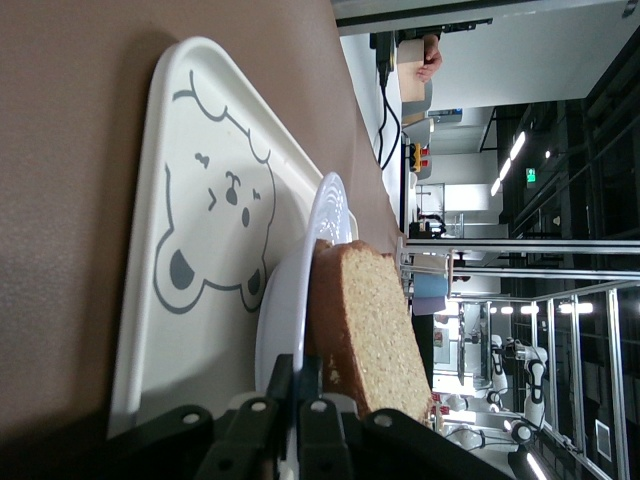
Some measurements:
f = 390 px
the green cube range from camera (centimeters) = not in this picture
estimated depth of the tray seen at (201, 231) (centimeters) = 17
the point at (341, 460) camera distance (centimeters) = 9
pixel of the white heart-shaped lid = can't see any white heart-shaped lid
